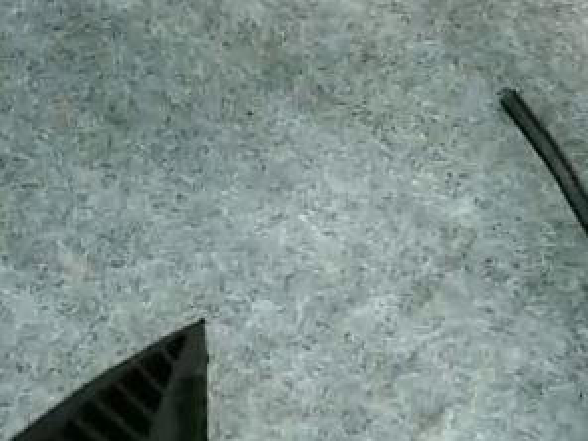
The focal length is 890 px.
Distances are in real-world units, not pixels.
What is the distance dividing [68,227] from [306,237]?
0.187 ft

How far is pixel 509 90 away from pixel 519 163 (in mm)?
19

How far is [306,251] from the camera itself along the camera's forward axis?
21.6 cm

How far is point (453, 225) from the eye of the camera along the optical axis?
0.221 meters

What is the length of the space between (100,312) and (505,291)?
0.318 ft

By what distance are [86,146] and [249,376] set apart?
0.222ft

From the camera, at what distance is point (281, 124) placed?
0.222 m

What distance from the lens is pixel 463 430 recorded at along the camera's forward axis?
0.210 metres

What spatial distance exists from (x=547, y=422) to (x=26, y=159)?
5.43 inches

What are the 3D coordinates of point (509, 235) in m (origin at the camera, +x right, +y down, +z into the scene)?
(0.053, 0.004, 0.222)

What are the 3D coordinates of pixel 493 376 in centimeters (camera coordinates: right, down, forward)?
(4.7, 3.7, 21.4)

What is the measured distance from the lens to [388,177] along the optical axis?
0.729 feet

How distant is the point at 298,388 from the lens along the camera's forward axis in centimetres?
20.8

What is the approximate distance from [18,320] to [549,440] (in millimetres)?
126

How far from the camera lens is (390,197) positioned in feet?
0.726

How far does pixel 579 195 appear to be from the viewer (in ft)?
0.744

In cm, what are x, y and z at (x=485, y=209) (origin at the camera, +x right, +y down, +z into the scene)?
(4.7, -0.3, 22.3)

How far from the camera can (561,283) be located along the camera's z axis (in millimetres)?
221
